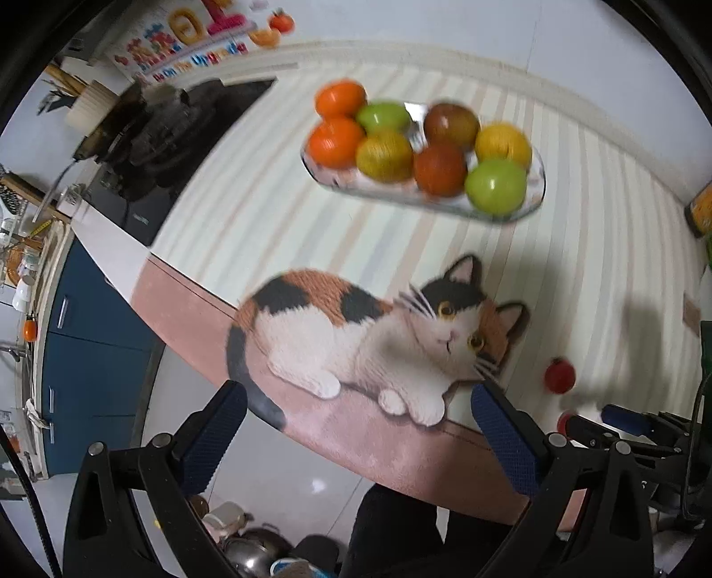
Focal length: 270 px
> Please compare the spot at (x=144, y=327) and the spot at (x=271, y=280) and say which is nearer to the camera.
spot at (x=271, y=280)
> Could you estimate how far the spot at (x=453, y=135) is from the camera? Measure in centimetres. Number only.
22.8
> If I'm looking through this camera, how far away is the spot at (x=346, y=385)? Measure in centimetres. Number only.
23.7
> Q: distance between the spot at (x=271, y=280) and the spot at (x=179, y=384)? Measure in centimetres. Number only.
125.8
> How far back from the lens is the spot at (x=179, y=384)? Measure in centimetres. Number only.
112.7
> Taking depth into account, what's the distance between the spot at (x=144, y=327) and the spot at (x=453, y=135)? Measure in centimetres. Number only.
141.2
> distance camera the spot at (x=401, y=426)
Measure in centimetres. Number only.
22.0
